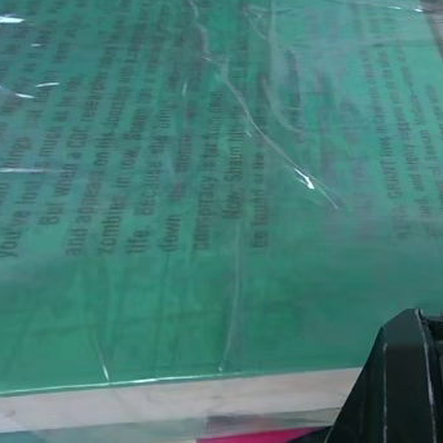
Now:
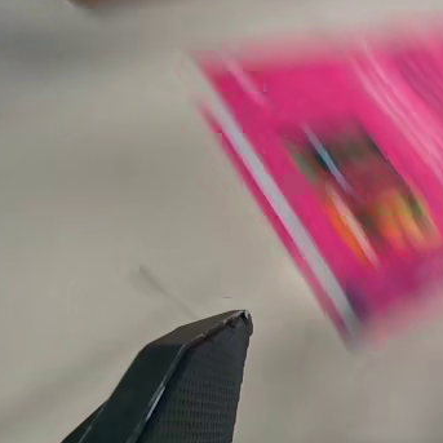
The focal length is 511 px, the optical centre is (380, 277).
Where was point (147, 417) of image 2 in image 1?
on the gripper
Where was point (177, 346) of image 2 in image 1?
on the gripper
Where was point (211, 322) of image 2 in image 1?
on the gripper
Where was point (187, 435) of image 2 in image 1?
on the gripper
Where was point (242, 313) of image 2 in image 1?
on the gripper
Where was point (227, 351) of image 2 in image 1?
on the gripper
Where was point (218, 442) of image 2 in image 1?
on the gripper
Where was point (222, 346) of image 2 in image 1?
on the gripper
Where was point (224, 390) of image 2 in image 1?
on the gripper
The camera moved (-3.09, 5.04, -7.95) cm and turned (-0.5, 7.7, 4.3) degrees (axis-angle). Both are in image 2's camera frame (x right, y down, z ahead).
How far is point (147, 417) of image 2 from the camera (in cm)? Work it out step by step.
Same point in image 1: it moves with the camera, so can't triangulate
Depth ≈ 6.3 cm
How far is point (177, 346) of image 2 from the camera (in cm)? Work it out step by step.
Same point in image 1: it moves with the camera, so can't triangulate
Depth ≈ 7.6 cm
